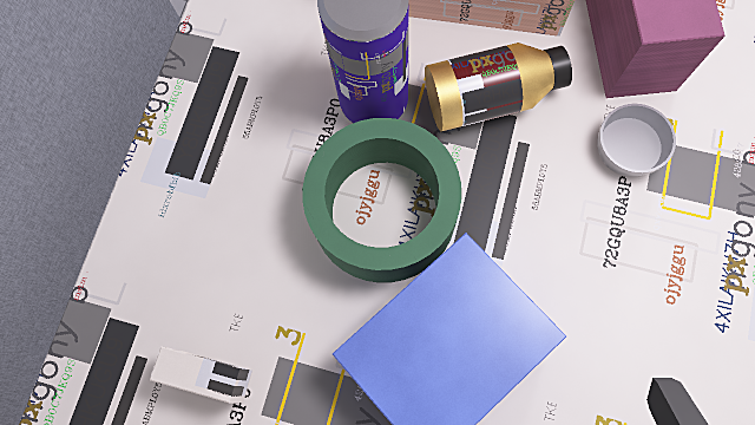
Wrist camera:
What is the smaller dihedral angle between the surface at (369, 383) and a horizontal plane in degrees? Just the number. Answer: 0
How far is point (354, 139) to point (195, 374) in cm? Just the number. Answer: 18.4
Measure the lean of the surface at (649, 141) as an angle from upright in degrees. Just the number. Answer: 90
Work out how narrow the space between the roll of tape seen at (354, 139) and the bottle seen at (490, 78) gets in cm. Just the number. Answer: 1.6
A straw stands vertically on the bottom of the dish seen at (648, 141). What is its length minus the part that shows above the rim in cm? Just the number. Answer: 1.6
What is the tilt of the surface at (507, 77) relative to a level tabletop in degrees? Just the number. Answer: 20
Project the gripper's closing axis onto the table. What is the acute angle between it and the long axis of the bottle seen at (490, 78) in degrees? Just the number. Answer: 13
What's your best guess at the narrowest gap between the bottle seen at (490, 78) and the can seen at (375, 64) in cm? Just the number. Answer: 1.4
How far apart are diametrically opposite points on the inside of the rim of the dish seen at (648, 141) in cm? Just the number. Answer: 4.9
